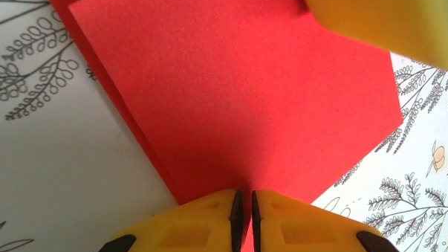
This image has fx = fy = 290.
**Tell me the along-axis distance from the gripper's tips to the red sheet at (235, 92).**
Still 0.6 centimeters.

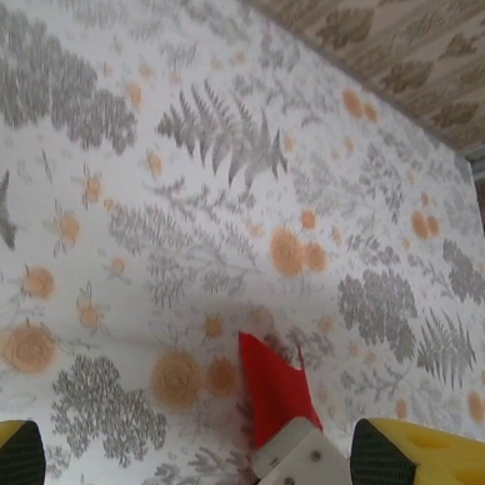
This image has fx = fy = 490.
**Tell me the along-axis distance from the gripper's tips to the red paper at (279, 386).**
Still 23.5 centimeters.

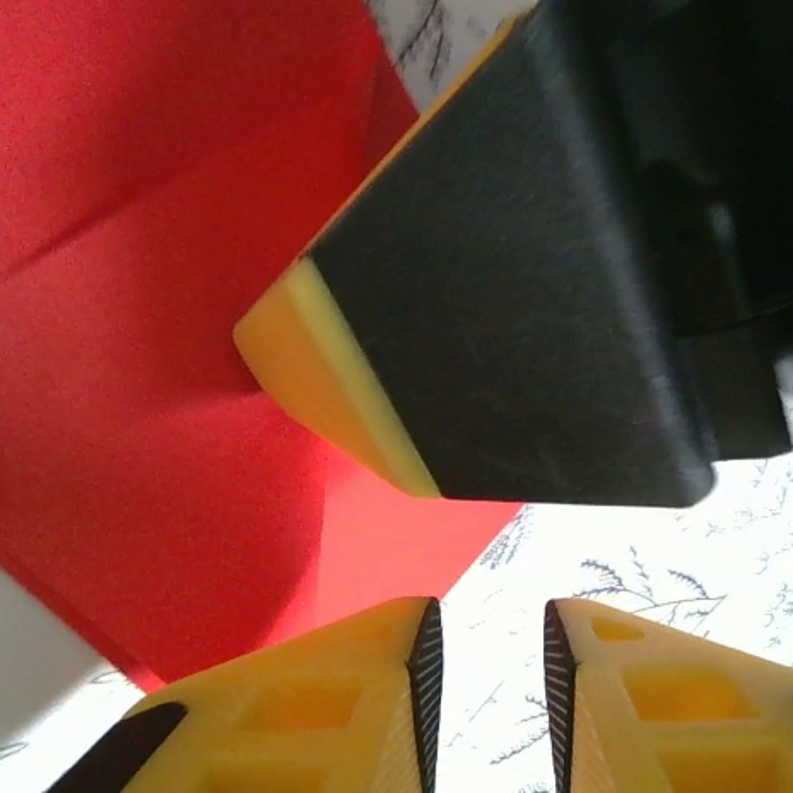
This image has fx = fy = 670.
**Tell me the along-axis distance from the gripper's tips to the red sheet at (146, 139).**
Still 3.4 centimeters.

